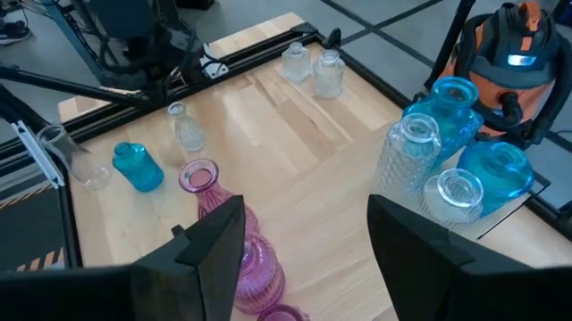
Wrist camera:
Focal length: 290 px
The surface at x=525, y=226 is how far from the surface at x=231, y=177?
53.1 cm
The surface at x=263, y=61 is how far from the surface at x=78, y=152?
49.2 cm
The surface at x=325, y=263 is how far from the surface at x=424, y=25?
257.1 cm
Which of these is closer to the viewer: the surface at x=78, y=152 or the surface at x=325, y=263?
the surface at x=325, y=263
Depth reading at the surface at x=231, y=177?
59.2 cm
